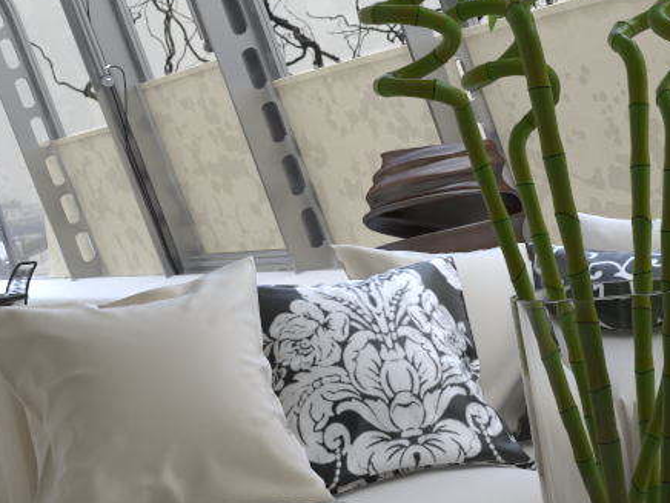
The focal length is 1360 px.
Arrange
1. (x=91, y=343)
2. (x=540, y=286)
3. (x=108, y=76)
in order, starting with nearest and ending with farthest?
(x=91, y=343) < (x=540, y=286) < (x=108, y=76)

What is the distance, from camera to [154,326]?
2.68m

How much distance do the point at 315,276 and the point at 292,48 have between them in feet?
3.81

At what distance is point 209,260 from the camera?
8.22m

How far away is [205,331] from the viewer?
2.70 metres

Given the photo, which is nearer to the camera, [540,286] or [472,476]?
[472,476]

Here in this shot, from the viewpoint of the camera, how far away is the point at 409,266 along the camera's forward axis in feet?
10.4

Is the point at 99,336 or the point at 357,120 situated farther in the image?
the point at 357,120

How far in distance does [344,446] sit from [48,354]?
62cm

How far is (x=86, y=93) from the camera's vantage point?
9036mm

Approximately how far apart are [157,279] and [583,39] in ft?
13.2

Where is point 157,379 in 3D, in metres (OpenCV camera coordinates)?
(-0.34, 0.24, 2.61)

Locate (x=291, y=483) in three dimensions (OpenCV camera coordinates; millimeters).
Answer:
(-86, 446, 2639)

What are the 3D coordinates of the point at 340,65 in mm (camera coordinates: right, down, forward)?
(23, -888, 6499)

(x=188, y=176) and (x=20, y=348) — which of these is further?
(x=188, y=176)

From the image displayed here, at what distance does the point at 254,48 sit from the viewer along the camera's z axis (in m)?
7.03

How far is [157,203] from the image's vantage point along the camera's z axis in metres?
8.39

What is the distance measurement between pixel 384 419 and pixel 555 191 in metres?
1.54

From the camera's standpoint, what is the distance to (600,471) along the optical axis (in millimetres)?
1322

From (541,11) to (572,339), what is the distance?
417 cm

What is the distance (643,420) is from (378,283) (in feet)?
5.63

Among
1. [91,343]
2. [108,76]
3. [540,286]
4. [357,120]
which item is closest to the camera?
[91,343]

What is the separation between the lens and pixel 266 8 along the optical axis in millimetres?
6947
